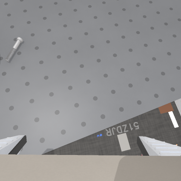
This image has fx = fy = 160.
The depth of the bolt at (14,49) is 21.7 cm.
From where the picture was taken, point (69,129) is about 18.3 cm away.
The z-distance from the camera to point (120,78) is 20.8 cm.
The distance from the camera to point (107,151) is 17.5 cm.
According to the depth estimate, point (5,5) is 25.3 cm from the camera.
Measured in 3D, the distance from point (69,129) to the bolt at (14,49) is 13.4 cm.
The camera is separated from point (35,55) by 21.9 cm.
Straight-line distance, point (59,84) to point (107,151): 10.0 cm.
